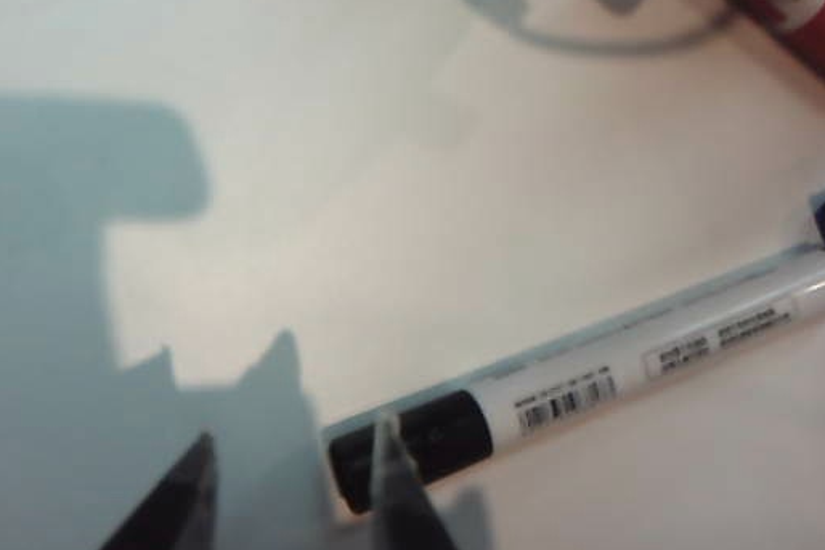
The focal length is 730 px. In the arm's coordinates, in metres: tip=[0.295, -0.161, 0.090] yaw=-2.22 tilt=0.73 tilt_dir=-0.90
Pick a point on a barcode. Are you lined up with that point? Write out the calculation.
Barcode: at (581, 393)
Going straight down, the gripper lands at: (258, 406)
Error right in the image ≈ 0.068 m
Error up in the image ≈ 0.005 m
Image right, in the arm's axes = (cos(yaw), sin(yaw)) = (cos(-2.22), sin(-2.22)) = (-0.605, -0.797)
Image up, in the arm's axes = (-sin(yaw), cos(yaw)) = (0.797, -0.605)
Move = error right × image right + error up × image up = 0.068 × (-0.605, -0.797) + 0.005 × (0.797, -0.605) = (-0.037, -0.057) m
Target = tip + move = (0.295, -0.161) + (-0.037, -0.057) = (0.258, -0.218) m
Length of the move = √((-0.037)² + (-0.057)²) = 0.068 m
Lined up (within 0.02 m)? 0.068 ≥ 0.02, so no
